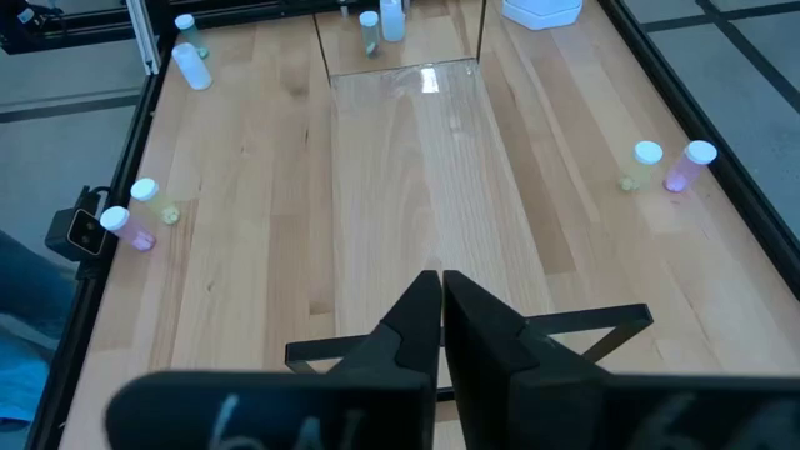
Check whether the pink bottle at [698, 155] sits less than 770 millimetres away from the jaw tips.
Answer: Yes
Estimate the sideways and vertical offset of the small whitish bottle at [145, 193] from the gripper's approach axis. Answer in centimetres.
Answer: 29.3 to the left, 7.1 down
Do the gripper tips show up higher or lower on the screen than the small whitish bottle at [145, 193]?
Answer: Lower
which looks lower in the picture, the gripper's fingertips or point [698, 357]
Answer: Point [698, 357]
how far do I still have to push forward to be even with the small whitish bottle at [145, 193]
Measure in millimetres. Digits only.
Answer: 331
